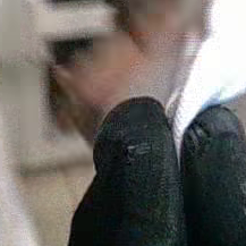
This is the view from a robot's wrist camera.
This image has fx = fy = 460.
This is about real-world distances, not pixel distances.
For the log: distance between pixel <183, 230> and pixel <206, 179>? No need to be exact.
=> Around 1 cm, point to point.
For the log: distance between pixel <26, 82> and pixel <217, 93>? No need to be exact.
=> Around 96 cm, point to point.
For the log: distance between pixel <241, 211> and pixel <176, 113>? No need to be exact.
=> Around 3 cm, point to point.
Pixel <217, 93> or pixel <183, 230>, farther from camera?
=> That's pixel <217, 93>.
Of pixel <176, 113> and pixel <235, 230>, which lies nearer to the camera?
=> It looks like pixel <235, 230> is nearer.
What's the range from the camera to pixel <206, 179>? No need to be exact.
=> Somewhere near 7 cm.
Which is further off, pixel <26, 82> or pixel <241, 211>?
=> I think pixel <26, 82>.
